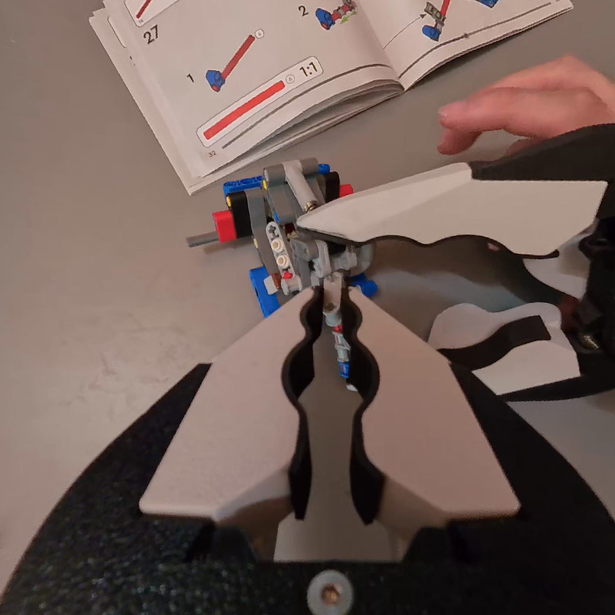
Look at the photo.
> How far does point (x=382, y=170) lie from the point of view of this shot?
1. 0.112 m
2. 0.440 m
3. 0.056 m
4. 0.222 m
4
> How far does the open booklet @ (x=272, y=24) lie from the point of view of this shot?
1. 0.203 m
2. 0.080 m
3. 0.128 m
1
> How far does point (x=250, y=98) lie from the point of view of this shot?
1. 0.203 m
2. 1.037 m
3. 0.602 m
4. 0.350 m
1
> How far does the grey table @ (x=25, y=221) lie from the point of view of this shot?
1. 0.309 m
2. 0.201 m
2
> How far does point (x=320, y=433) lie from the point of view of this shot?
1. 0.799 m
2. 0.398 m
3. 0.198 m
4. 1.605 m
3
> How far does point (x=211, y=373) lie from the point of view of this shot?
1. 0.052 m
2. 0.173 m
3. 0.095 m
3
